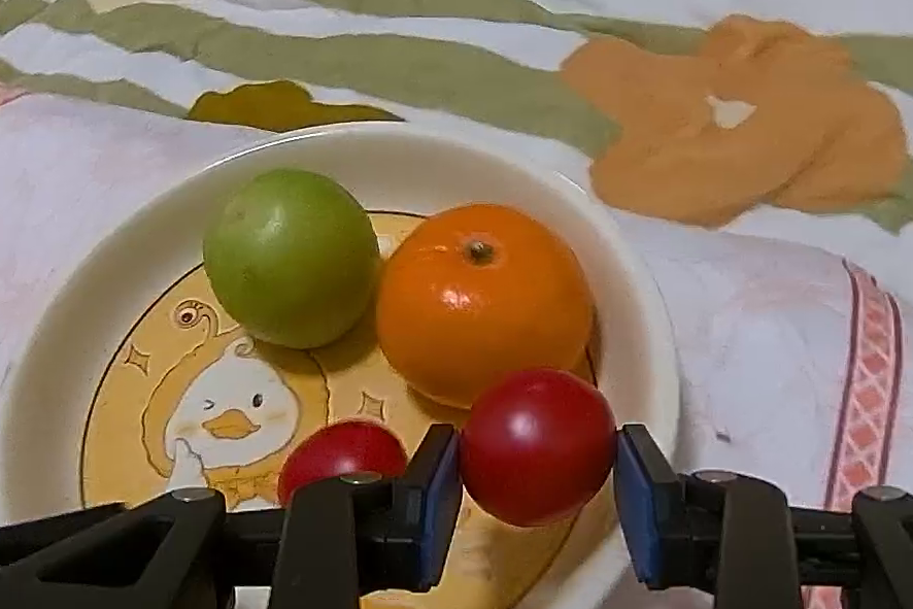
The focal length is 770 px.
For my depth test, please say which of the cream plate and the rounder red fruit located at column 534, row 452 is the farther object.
The cream plate.
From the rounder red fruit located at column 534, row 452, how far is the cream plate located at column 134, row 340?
Approx. 0.172 meters.
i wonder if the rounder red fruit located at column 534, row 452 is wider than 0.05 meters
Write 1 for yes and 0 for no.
0
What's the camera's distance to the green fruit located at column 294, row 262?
Approx. 0.207 meters.
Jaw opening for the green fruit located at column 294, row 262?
Approx. 0.053 meters.
